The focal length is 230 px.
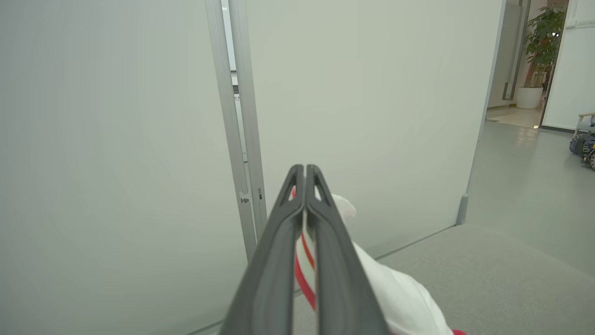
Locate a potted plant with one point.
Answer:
(542, 46)

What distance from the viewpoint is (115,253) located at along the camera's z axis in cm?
54.0

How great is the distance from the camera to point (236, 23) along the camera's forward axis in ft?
1.655

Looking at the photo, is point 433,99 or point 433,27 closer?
point 433,27

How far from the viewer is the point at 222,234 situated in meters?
0.635

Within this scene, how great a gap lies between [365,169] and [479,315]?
44.8 cm

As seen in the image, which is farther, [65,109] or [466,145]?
[466,145]

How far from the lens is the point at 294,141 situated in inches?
24.97

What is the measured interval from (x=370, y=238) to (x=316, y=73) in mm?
631

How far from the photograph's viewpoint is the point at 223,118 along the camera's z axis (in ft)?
1.808

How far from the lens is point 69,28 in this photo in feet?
1.318

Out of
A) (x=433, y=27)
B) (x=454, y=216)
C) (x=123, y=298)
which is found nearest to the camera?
(x=123, y=298)

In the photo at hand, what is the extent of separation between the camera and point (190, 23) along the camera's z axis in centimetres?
47.6

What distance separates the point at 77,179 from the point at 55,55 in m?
0.248

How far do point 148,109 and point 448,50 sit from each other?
35.56 inches

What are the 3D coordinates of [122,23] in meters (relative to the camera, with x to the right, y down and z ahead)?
(-0.340, -0.266, 0.431)

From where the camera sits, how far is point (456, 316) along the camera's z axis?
402mm

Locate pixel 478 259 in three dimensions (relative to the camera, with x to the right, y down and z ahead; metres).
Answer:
(0.451, 0.251, 0.548)
